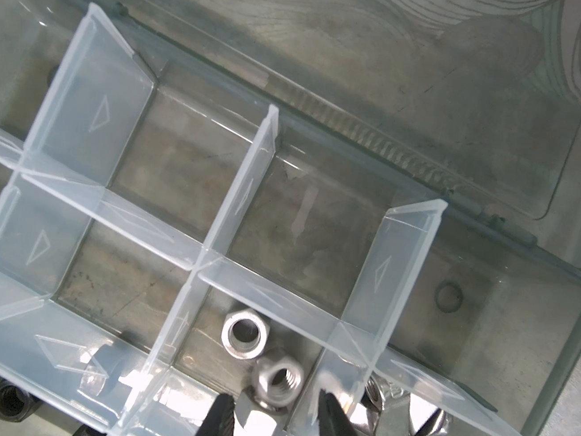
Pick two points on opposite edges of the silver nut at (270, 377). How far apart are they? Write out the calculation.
Physical span ≈ 2.7 cm
Edge pixels: (253, 371), (301, 388)
Span in the image = √((301 - 253)² + (388 - 371)²) = 51 px
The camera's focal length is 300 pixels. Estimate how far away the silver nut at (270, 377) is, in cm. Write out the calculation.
Distance = focal length · physical span / span in the image = 300 · 2.7 / 51 = 15.9 cm
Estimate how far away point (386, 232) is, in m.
0.148
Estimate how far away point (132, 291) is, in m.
0.166
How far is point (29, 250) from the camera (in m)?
0.130
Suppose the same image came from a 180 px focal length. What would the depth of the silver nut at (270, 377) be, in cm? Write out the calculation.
Distance = focal length · physical span / span in the image = 180 · 2.7 / 51 = 9.5 cm
